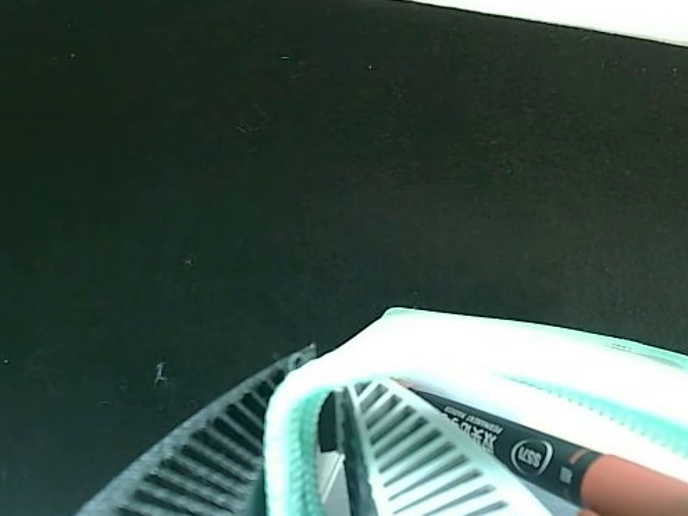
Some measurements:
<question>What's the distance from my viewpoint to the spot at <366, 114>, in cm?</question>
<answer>That's 30.4cm.</answer>
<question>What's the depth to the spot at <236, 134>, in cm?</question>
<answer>Roughly 29.7cm.</answer>
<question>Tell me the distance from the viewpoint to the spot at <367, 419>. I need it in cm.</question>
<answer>Around 10.8cm.</answer>
